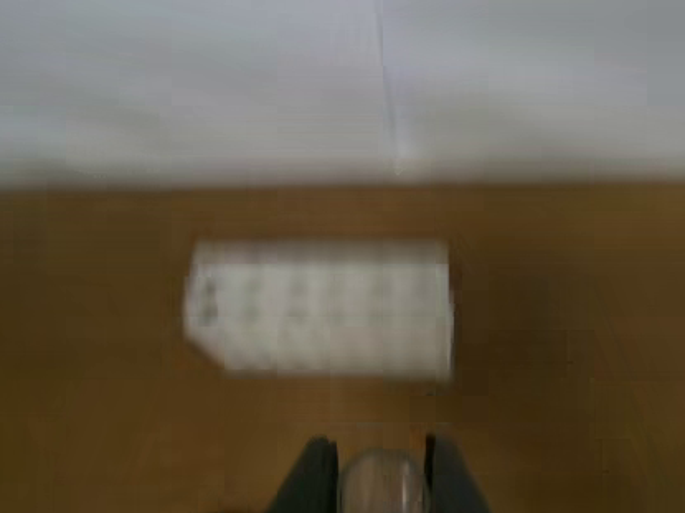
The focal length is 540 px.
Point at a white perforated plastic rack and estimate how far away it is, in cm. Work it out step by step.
Pixel: (304, 307)
Edges: (185, 310), (451, 310)
Size in the image = 451 - 185 = 266 px
Physical size ~ 17.9 cm
Distance from the camera = focal length * physical size / size in the image = 540 * 17.9 / 266 = 36.3 cm
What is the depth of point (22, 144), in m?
0.518
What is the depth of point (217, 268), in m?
0.368
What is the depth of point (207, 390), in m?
0.427
